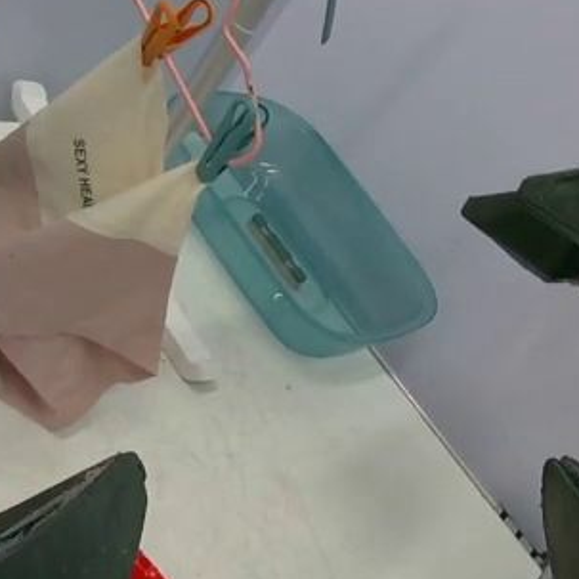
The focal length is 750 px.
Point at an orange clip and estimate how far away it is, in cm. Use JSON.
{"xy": [169, 29], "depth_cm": 42.8}
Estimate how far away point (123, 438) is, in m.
0.600
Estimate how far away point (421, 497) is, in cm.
81.3
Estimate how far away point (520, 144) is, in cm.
86.0
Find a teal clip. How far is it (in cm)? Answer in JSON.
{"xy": [235, 130], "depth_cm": 43.1}
